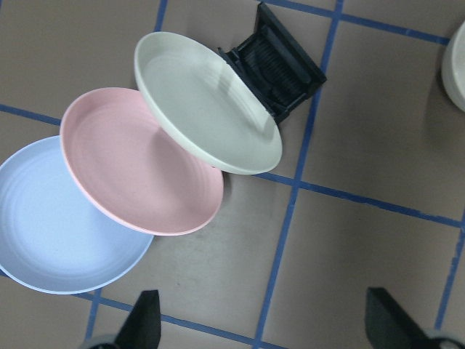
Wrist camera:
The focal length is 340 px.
Query: Check the distance from my fingertips to the plate at x=194, y=94.
Result: 30.1 cm
